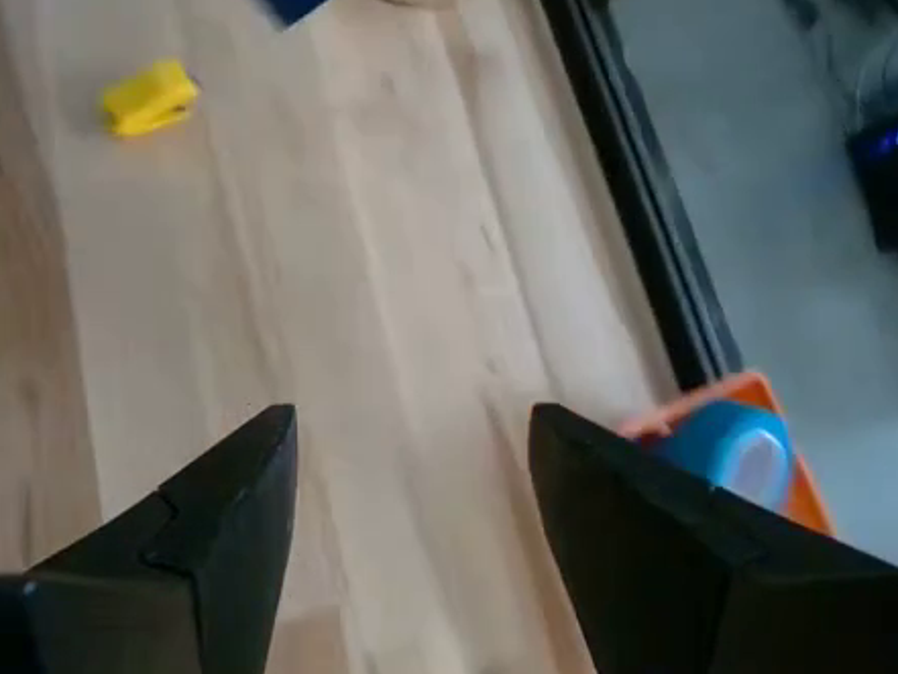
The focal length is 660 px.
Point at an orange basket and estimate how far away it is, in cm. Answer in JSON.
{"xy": [744, 387], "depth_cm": 32.4}
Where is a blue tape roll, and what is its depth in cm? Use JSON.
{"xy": [725, 444], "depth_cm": 29.3}
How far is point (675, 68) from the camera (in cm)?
207.2
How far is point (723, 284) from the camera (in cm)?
181.5
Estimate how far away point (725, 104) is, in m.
2.13
